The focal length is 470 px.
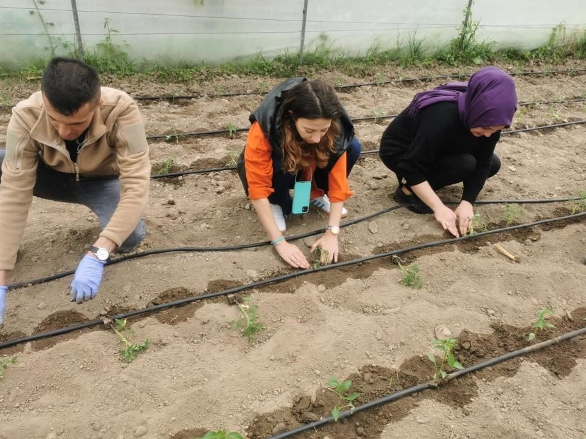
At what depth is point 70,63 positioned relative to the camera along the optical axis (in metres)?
1.67

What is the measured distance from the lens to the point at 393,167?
9.55 feet

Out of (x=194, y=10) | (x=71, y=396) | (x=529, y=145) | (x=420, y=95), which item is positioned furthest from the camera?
(x=194, y=10)

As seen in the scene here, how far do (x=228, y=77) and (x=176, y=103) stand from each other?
873mm

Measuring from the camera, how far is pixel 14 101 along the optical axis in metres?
4.11

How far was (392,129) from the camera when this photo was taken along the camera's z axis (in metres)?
2.85

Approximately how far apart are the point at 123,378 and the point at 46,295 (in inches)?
26.4

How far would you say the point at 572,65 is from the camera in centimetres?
639

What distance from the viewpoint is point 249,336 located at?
208 cm

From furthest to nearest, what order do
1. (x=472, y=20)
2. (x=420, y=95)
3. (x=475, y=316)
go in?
1. (x=472, y=20)
2. (x=420, y=95)
3. (x=475, y=316)

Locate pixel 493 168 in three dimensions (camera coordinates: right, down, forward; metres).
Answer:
(1.27, -0.32, 3.02)

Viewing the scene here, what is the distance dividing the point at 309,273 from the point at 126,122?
1151 millimetres

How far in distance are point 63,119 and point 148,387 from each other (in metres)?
1.07

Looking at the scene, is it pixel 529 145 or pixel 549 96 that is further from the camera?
pixel 549 96

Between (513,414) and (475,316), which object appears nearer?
(513,414)

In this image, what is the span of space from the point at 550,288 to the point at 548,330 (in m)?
0.30

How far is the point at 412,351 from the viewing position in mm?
2081

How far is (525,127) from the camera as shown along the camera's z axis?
4.36 m

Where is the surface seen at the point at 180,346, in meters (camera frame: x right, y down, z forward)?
(-0.48, 0.54, 2.03)

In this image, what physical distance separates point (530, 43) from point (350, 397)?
21.5 ft

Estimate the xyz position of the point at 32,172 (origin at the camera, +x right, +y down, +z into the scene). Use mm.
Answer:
(-1088, -195, 1965)

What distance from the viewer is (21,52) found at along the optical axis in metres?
4.61

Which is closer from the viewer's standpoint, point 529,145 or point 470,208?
point 470,208
